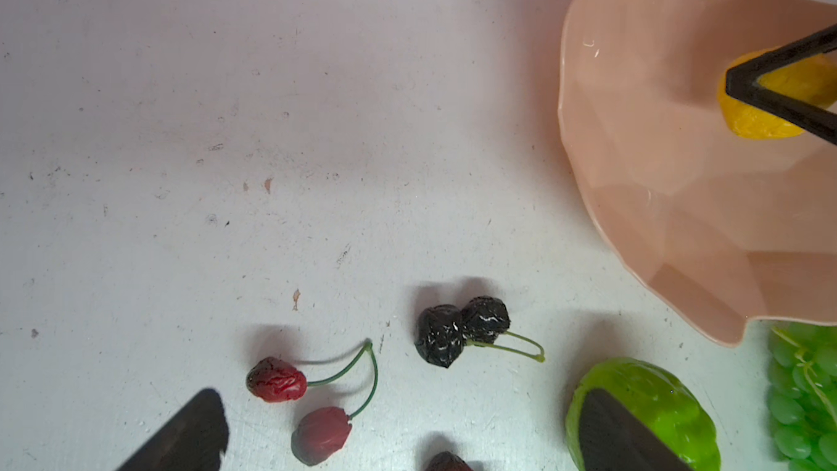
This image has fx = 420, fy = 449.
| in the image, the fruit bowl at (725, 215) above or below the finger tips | above |
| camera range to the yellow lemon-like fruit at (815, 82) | 24.2 centimeters |
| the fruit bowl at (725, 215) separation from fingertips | 30.8 centimeters |
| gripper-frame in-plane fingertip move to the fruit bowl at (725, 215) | 23.4 centimeters right; 6.5 centimeters down |
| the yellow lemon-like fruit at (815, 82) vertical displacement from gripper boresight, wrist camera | 2.7 centimeters up |
